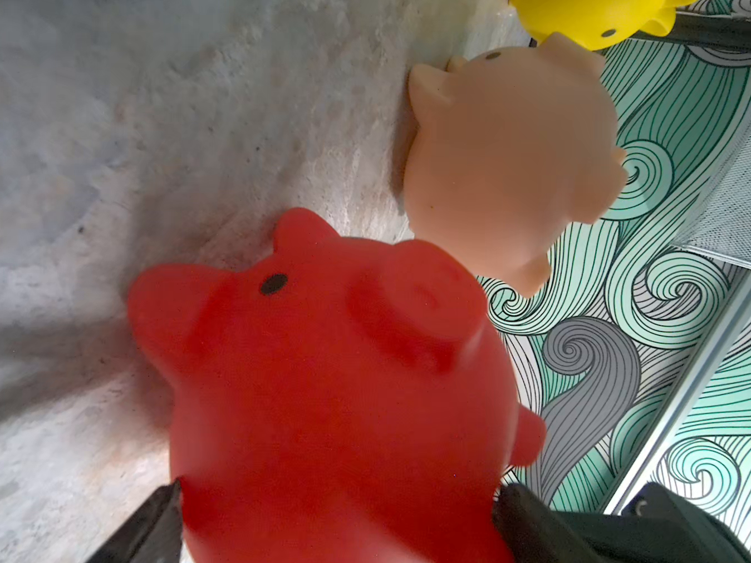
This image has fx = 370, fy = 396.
How far off is the peach-pink piggy bank at (515, 160) from whoever took this picture?
a. 0.084m b. 0.122m c. 0.178m
c

How far off is the red pig at (351, 424) from whoever took this picture?
a. 0.046m b. 0.080m
b

In the wrist view, how should the gripper be shifted to sit in line with the red pig at (351, 424)?
a. right 0.004m, up 0.027m b. right 0.004m, down 0.027m
a

The peach-pink piggy bank at (515, 160) — how much sideways and how much up or down to line up?
a. left 0.086m, down 0.057m b. right 0.086m, down 0.057m c. right 0.086m, up 0.057m d. left 0.086m, up 0.057m
c

